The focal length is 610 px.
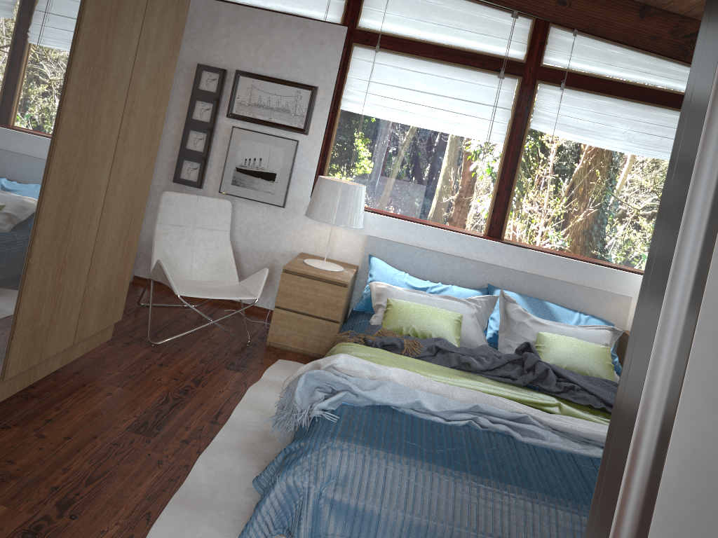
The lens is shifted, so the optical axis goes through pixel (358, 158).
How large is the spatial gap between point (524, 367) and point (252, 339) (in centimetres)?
172

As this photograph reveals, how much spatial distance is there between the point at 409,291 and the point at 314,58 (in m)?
1.79

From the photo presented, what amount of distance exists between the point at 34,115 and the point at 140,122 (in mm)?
757

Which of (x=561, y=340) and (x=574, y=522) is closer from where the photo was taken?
(x=574, y=522)

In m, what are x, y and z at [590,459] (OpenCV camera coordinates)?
(0.95, 1.23, 2.50)

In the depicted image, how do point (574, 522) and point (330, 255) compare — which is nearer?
point (574, 522)

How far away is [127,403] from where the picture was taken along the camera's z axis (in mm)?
2733

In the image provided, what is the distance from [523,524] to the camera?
2.01 m

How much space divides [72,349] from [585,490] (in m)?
2.20

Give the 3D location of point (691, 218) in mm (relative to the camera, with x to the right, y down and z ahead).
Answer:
(217, 39, 399)

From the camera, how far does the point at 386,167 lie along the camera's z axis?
4554mm

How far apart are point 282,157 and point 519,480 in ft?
9.10

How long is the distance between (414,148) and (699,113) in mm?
4131

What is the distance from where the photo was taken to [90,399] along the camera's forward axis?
8.84 ft

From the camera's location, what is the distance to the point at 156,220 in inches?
154

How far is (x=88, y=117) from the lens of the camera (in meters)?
2.40

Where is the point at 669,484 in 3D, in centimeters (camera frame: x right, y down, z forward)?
(19, 20, 37)

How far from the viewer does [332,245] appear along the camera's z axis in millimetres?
4447

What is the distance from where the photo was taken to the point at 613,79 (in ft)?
14.4

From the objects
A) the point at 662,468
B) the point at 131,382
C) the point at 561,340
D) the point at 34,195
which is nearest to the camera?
the point at 662,468

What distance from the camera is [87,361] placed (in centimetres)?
307

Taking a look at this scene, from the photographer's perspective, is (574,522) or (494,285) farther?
(494,285)

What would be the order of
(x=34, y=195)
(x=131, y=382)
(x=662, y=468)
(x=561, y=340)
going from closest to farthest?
(x=662, y=468)
(x=34, y=195)
(x=131, y=382)
(x=561, y=340)
